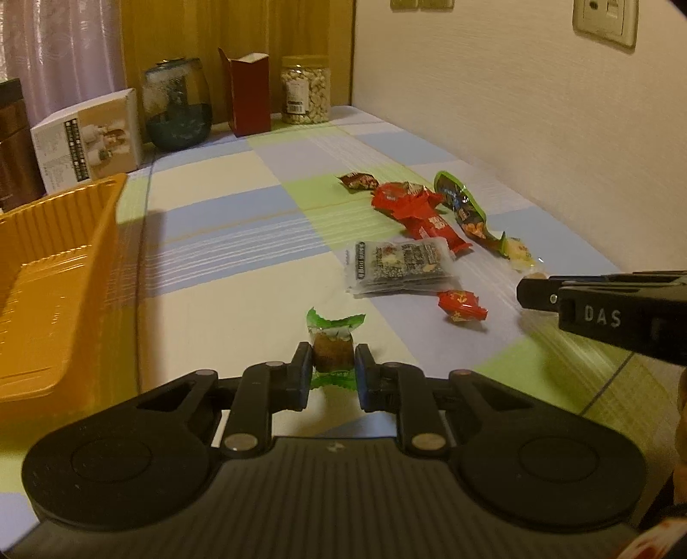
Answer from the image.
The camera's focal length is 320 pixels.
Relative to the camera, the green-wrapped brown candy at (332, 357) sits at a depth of 14.7 cm.
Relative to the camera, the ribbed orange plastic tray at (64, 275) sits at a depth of 24.5 cm.
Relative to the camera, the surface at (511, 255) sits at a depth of 26.4 cm.
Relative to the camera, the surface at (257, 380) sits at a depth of 8.9 cm.
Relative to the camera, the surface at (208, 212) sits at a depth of 32.9 cm.
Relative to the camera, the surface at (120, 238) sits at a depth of 29.6 cm.
